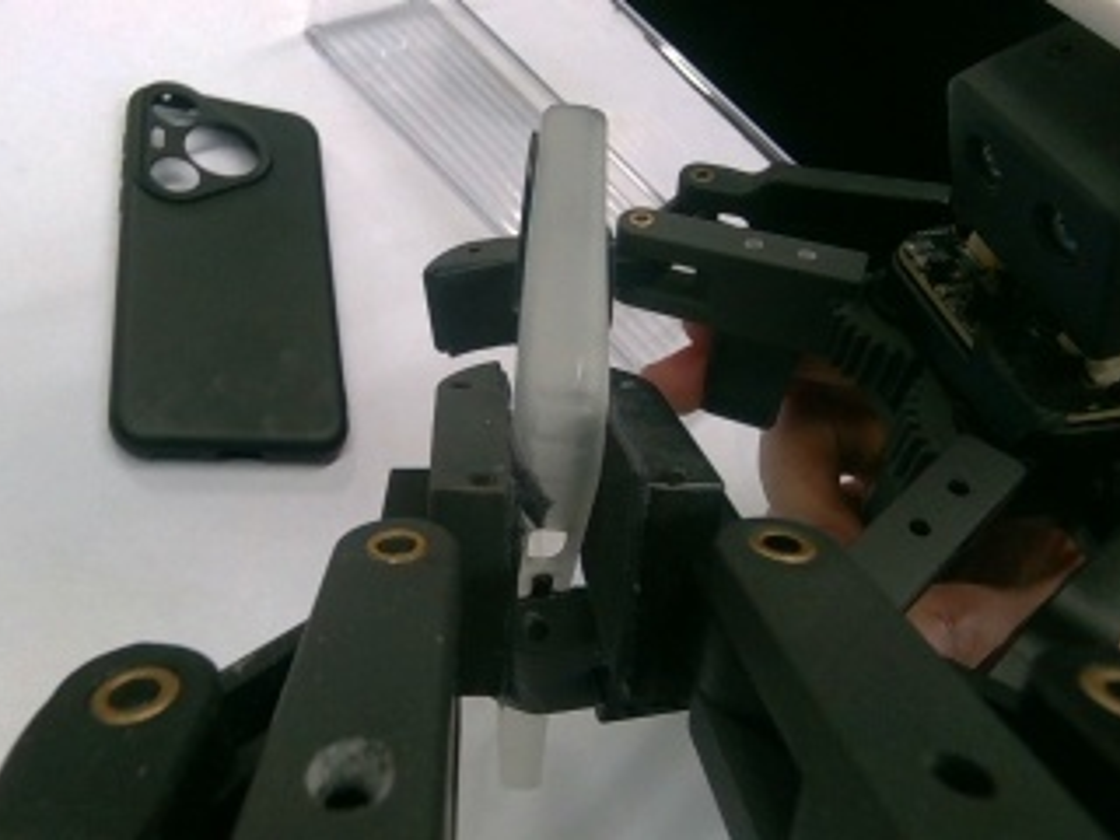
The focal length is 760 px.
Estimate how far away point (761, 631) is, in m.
0.061
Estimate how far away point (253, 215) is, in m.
0.292
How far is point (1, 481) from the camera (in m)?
0.222
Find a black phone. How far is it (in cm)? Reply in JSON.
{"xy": [222, 278], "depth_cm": 27.3}
